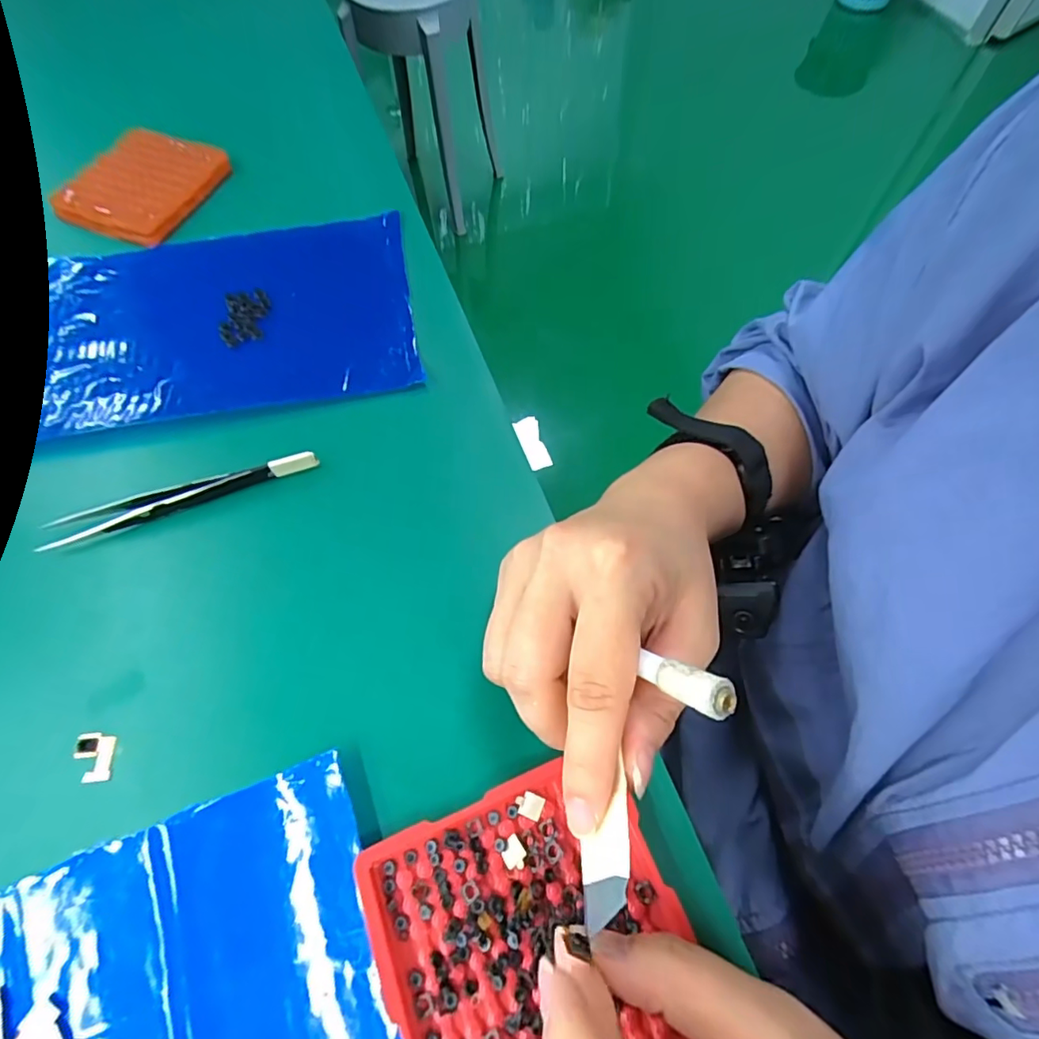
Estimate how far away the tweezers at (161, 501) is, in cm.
25.5
